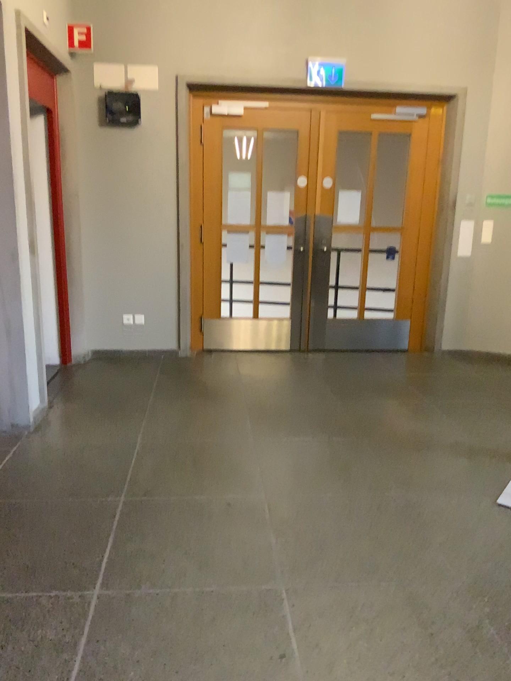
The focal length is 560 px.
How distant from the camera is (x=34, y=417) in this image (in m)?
3.55

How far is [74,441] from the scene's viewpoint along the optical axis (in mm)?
3334

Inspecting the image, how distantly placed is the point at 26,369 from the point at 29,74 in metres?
2.29

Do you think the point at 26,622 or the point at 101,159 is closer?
the point at 26,622

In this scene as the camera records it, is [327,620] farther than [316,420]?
No

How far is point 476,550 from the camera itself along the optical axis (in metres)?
2.38

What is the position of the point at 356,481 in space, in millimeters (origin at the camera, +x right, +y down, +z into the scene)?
(536, 779, 2953)

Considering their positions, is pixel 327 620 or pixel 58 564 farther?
pixel 58 564

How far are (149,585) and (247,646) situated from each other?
49 cm

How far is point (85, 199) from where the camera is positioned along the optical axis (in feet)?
15.8

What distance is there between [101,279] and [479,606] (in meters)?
3.89

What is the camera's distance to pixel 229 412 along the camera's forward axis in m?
3.84

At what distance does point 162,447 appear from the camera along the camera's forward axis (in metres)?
3.27

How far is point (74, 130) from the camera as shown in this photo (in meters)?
4.68

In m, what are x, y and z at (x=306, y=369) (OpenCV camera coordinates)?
(0.45, 0.32, 4.95)

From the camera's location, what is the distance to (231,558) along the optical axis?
228cm

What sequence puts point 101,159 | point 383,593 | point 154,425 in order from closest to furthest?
point 383,593, point 154,425, point 101,159

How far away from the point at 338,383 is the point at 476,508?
195 centimetres

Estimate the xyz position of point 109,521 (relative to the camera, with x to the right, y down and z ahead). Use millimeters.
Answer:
(-648, 841, 2512)

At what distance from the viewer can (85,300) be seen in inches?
193

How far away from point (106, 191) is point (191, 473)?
9.45 ft

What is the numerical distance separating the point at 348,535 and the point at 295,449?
86 cm

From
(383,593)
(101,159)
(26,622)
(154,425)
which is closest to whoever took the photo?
(26,622)
